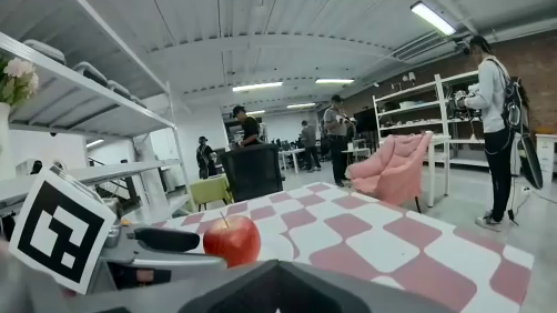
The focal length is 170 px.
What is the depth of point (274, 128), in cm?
545.7
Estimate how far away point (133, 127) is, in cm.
126.0
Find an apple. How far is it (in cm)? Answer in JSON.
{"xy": [230, 240], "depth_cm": 20.7}
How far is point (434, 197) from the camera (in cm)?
190.4
